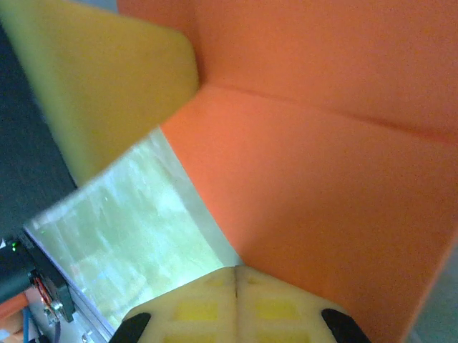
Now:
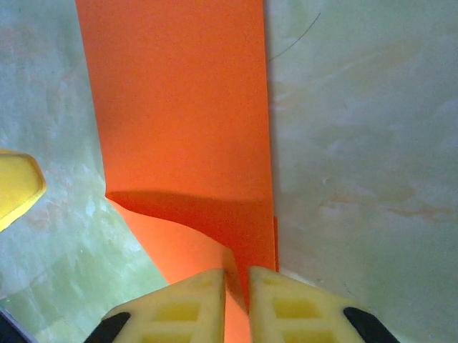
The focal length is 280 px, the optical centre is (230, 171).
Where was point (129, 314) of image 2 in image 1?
on the gripper
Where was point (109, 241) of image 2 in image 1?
[140, 192]
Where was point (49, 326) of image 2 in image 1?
[79, 268]
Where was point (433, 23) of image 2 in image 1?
out of view
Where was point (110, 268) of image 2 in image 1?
[142, 226]
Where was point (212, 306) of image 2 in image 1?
on the gripper
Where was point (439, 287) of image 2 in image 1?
out of view
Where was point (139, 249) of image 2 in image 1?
[183, 209]
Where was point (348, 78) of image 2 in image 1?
out of view
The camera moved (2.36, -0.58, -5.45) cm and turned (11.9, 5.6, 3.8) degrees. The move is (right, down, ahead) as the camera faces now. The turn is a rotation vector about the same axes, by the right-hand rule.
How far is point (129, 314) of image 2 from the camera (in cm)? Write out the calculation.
Match in image 1: it moves with the camera, so can't triangulate
Depth by eye: about 6.3 cm
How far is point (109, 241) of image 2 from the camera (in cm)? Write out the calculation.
Match in image 1: (140, 192)
Lens distortion: small
Without the rotation = (140, 192) rotated by (-11.9, -5.6, -3.8) degrees = (108, 262)
Parallax in y = 262 - 241 = 21 px
Pixels from centre = 262 - 171 = 91 px
Depth = (focal length * move down - pixels from centre * move ahead) / parallax = (280 * (-0.58) - 91 * (-5.45)) / 21 = (-162.4 - (-495.95)) / 21 = 333.55 / 21 = 15.9 cm
